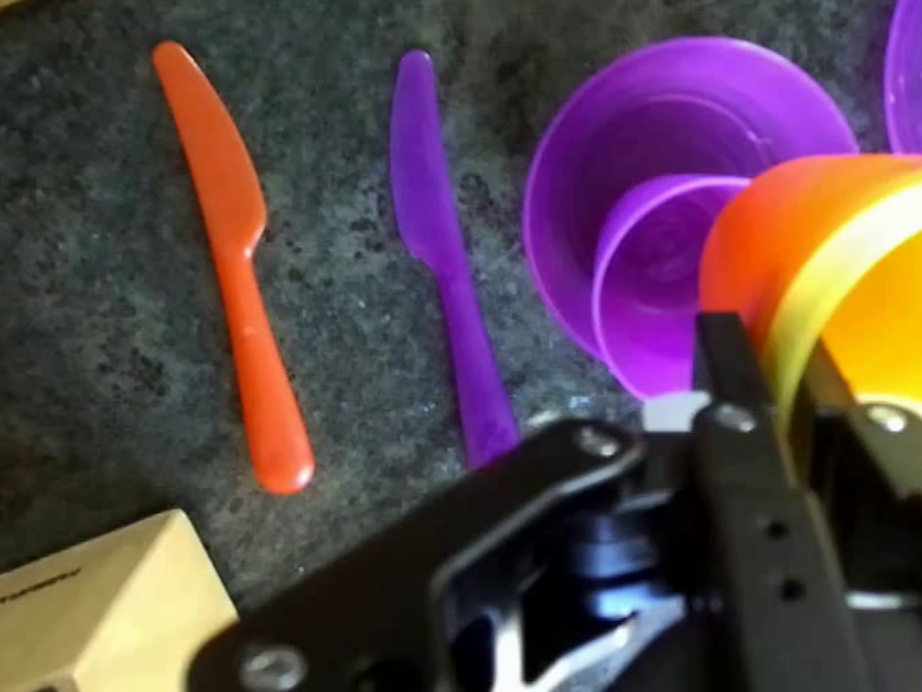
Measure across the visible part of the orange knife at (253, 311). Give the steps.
Actual span ≈ 16.8 cm
Edge pixels: (190, 55), (297, 491)
Apparent span = √((297 − 190)² + (491 − 55)²) = 449 px
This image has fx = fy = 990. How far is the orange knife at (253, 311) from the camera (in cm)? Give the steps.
Depth = focal length × actual span / apparent span = 990 × 16.8 / 449 = 37.0 cm
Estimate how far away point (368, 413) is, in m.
0.388
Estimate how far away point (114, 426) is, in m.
0.379
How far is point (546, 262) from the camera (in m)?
0.351
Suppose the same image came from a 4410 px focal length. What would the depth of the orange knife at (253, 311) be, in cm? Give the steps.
Depth = focal length × actual span / apparent span = 4410 × 16.8 / 449 = 165.0 cm
